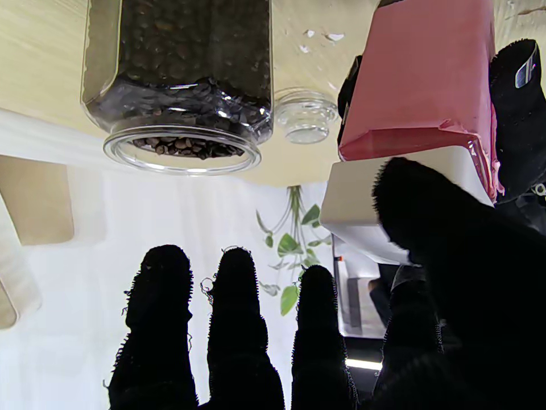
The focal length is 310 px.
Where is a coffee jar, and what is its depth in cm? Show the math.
Position in the image: (176, 74)
Endpoints: (82, 87), (272, 87)
Size in the image = 272 - 82 = 190 px
Actual size: about 10.9 cm
Distance from the camera = focal length * actual size / size in the image = 310 * 10.9 / 190 = 17.8 cm
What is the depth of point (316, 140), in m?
0.447
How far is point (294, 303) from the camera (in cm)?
101.5
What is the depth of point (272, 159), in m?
0.710
